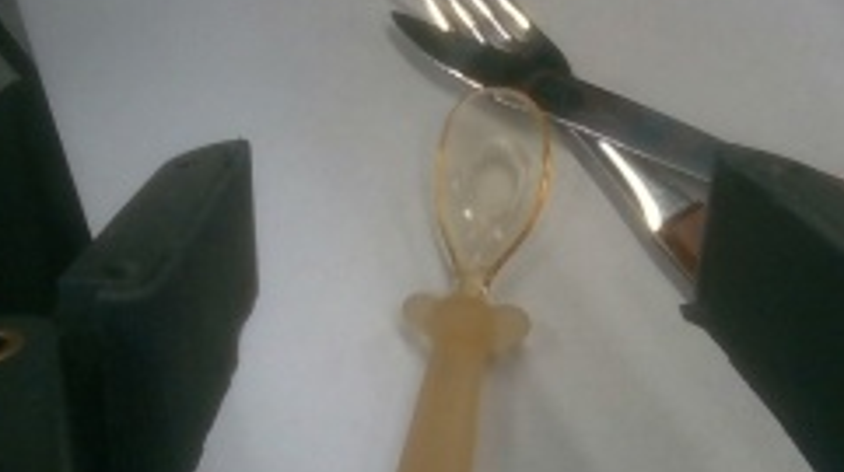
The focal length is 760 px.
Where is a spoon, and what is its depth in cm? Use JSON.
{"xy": [495, 166], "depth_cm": 19.1}
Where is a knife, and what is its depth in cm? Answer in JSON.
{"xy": [653, 152], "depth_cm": 18.0}
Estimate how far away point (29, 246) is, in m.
0.259
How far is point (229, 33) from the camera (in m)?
0.227
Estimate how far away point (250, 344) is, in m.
0.175
